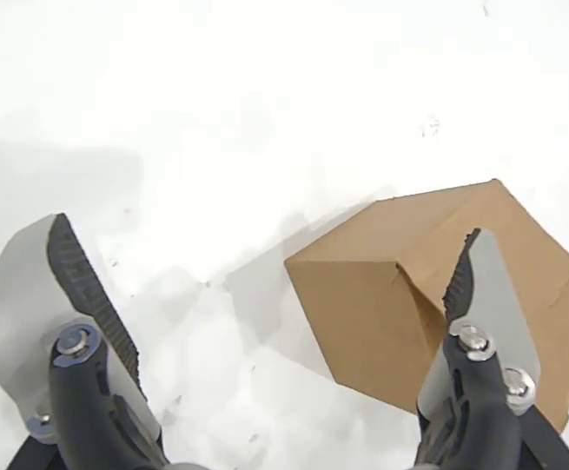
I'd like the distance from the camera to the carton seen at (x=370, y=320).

0.180 metres

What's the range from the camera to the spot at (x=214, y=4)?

0.205 metres

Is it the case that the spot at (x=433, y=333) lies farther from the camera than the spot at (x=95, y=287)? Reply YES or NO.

YES

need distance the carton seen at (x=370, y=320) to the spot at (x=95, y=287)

0.120 metres

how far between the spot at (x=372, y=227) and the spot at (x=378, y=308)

0.050 metres

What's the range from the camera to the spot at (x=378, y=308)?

0.171 metres

